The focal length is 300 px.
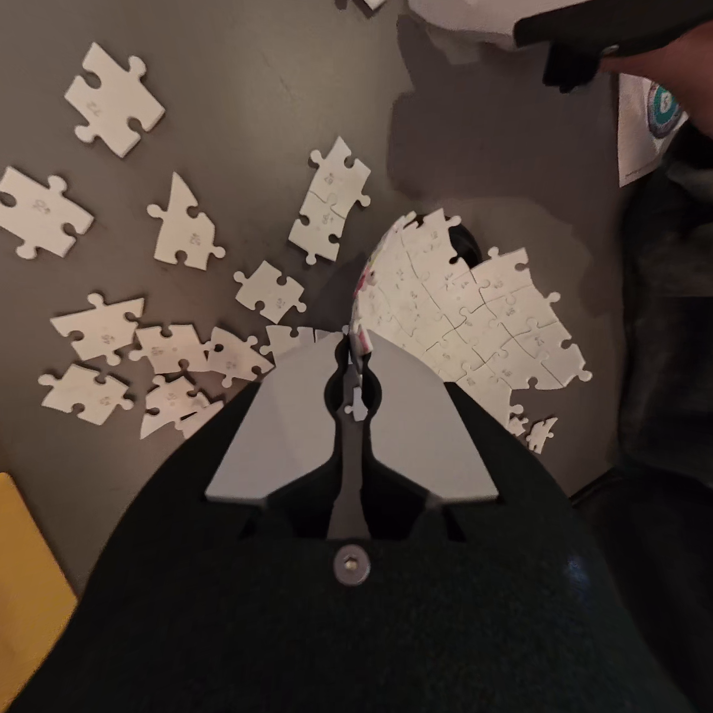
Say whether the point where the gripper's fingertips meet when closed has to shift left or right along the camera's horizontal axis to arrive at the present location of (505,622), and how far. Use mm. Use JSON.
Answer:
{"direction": "right", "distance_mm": 23}

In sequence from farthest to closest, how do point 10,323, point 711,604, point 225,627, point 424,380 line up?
point 711,604
point 10,323
point 424,380
point 225,627

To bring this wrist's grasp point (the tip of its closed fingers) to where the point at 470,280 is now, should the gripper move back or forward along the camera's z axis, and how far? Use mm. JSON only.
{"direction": "forward", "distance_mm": 39}

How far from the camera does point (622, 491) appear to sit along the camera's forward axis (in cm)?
33.2

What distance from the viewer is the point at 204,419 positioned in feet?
0.591

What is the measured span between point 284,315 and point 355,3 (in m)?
0.154

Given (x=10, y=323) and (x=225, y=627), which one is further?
(x=10, y=323)

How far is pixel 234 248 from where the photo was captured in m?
0.159

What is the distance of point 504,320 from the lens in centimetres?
18.1

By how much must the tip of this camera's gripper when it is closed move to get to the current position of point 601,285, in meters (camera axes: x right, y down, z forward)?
(0.211, -0.051, 0.112)

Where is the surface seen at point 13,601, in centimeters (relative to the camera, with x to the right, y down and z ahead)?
(-16.4, 11.7, 14.3)

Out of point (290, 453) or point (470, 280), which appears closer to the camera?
point (290, 453)

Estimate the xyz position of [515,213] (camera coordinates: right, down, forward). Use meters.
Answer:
(0.110, -0.099, 0.207)

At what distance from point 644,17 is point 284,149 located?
14.6 centimetres

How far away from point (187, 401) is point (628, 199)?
0.350 meters

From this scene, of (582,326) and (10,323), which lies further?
(582,326)

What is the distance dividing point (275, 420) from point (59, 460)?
6.63 inches

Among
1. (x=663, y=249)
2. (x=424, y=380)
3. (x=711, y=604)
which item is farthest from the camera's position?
(x=711, y=604)

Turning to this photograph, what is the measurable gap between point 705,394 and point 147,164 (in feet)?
1.438

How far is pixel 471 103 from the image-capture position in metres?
0.174

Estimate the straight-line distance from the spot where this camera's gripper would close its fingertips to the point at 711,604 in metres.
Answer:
0.375

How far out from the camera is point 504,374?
0.595 ft

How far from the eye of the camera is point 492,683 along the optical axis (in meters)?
0.038

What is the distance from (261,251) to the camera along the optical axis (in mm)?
164

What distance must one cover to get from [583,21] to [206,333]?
0.211 metres

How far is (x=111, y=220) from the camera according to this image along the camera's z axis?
13.9 cm

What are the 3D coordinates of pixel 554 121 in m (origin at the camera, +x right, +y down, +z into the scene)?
(0.128, -0.152, 0.194)
